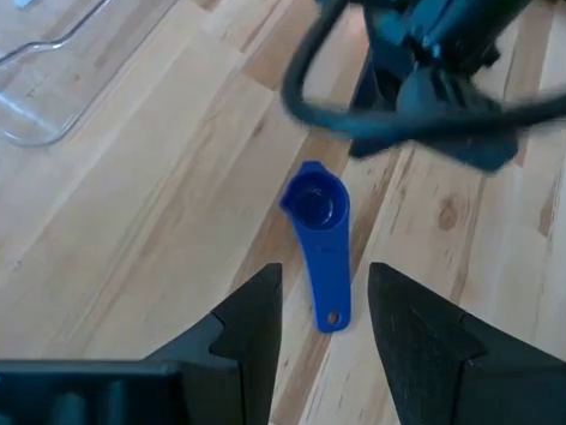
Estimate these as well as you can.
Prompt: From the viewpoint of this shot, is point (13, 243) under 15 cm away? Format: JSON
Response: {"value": false}

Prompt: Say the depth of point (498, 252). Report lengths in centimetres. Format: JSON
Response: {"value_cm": 36.6}

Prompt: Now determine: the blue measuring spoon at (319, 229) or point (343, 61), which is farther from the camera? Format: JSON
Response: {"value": "point (343, 61)"}

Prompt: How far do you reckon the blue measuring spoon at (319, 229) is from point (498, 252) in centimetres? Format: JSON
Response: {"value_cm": 19.0}

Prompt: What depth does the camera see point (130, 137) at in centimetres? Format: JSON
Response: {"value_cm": 31.5}

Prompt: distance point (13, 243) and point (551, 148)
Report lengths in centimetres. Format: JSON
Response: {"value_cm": 52.4}

